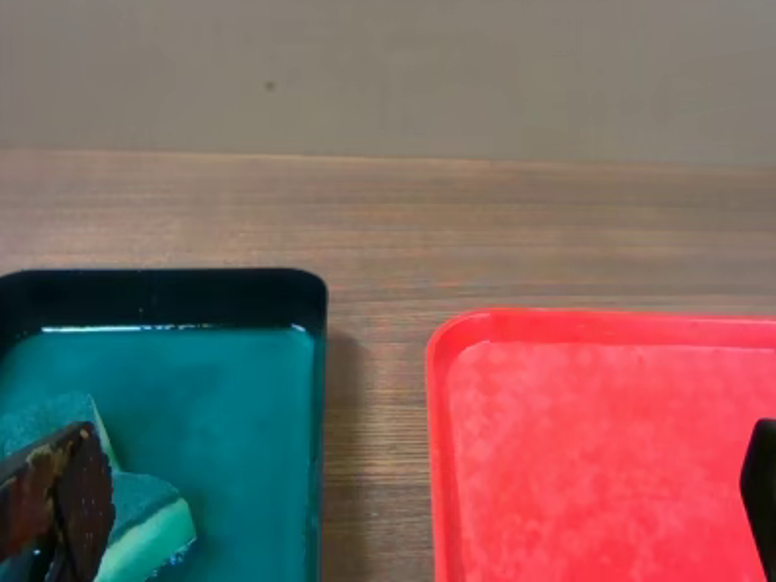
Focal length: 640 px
left/right distance from the fingertips to the green sponge at 24,426
A rough figure will do.

Left 17 cm.

Compute the distance along the gripper's forward axis from the finger tips to the green sponge at 24,426. A rough figure will do.

13 cm.

